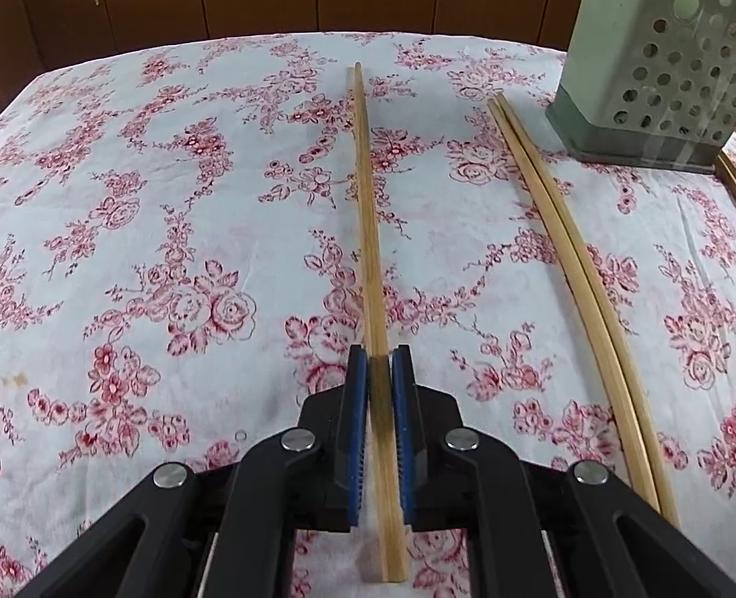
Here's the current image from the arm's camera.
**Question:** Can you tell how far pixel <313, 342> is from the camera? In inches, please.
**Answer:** Pixel <313, 342> sits about 5.3 inches away.

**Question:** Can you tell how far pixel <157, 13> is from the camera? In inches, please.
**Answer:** Pixel <157, 13> sits about 38.9 inches away.

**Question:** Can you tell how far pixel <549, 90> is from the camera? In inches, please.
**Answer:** Pixel <549, 90> sits about 9.2 inches away.

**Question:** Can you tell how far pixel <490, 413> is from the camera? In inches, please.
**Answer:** Pixel <490, 413> sits about 4.8 inches away.

